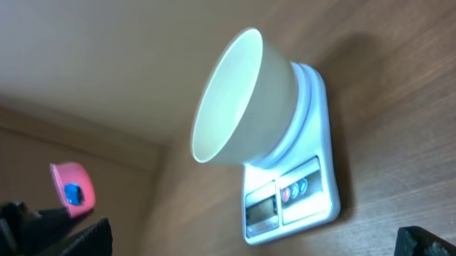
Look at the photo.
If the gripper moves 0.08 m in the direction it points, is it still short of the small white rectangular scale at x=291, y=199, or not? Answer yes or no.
Yes.
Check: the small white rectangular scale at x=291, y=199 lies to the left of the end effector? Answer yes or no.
No.
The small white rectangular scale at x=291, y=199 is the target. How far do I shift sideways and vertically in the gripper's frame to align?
Right by 0.034 m and down by 0.127 m.
